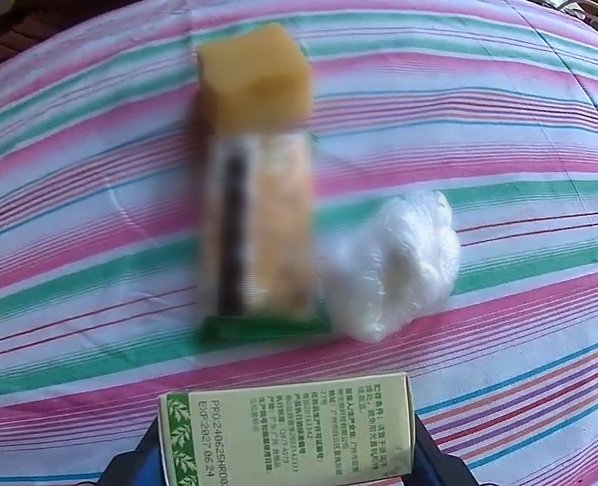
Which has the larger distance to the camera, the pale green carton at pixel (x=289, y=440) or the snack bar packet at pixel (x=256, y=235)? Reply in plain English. The snack bar packet is further away.
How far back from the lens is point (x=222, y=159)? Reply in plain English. 17.9cm, roughly.
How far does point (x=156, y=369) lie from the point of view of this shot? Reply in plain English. Looks like 15.1cm.
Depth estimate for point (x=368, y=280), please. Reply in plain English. Close to 14.0cm.
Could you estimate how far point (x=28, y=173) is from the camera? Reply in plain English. The camera is 20.9cm from point (x=28, y=173).
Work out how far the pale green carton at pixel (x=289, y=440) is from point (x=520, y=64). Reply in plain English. Approximately 33.4cm.
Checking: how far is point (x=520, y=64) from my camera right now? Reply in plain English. Point (x=520, y=64) sits about 25.4cm away.
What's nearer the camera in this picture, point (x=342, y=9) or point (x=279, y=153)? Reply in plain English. Going with point (x=279, y=153).
